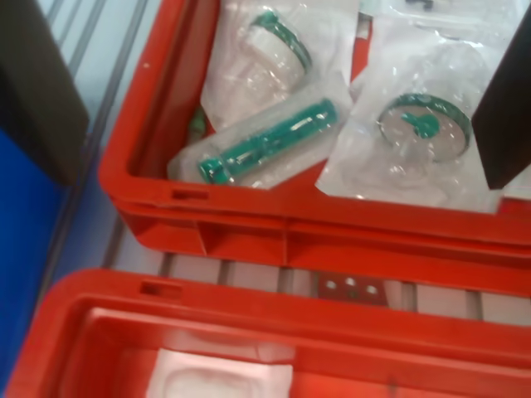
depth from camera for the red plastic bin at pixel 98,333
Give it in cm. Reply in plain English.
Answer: 26.8 cm from the camera.
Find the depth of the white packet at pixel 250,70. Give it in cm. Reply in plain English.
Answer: Maybe 37.8 cm.
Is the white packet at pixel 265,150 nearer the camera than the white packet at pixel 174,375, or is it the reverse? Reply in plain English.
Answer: The white packet at pixel 174,375 is in front.
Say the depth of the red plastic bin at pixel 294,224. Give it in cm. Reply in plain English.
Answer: 27.6 cm.
